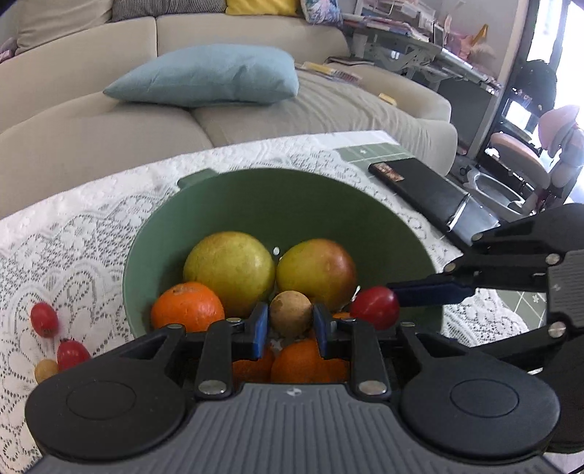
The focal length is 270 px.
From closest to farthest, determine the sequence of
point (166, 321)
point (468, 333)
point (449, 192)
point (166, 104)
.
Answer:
point (166, 321)
point (468, 333)
point (449, 192)
point (166, 104)

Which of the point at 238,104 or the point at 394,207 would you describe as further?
the point at 238,104

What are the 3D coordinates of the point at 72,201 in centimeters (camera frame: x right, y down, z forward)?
(-29.8, -5.7, 27.3)

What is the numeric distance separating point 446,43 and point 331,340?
86.11 inches

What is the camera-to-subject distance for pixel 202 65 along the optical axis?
471mm

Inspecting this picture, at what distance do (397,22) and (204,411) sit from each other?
4.801 ft

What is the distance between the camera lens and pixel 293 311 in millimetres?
151

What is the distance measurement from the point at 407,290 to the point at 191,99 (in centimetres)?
57.9

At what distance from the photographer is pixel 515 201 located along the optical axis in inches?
47.44

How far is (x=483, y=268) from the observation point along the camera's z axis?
0.381 ft

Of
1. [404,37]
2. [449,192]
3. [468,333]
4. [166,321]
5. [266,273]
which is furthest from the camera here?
[404,37]

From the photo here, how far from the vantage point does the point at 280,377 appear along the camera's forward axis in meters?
0.139

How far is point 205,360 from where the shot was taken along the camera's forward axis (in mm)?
73

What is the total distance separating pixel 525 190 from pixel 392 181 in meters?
1.781

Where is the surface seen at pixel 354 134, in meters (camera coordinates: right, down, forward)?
(0.129, -0.234, 0.540)

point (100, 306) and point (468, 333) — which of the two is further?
point (468, 333)

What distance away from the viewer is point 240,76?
0.487m

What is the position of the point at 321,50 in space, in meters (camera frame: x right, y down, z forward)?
(0.138, -0.965, 1.104)

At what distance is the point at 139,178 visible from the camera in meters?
0.324

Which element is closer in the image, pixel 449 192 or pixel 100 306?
pixel 100 306

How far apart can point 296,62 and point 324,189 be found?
1.162 m

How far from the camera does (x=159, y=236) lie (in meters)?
0.167

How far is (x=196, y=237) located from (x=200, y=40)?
1035mm
